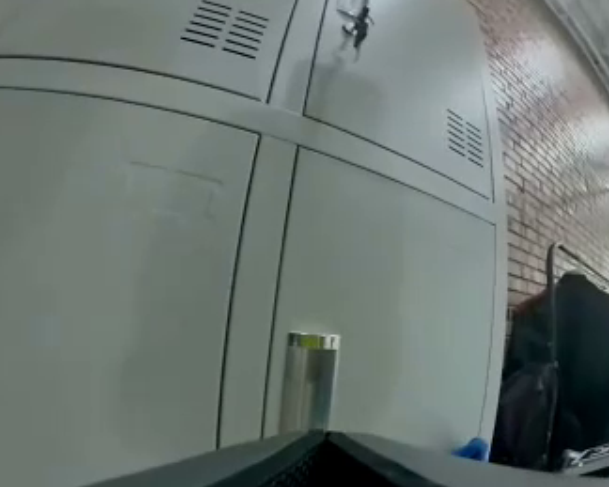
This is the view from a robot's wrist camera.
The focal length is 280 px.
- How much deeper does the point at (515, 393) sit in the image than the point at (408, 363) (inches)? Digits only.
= 14.6
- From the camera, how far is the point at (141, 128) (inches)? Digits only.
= 7.4
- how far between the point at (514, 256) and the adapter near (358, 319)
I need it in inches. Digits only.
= No adapter visible
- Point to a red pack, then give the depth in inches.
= No red pack in view
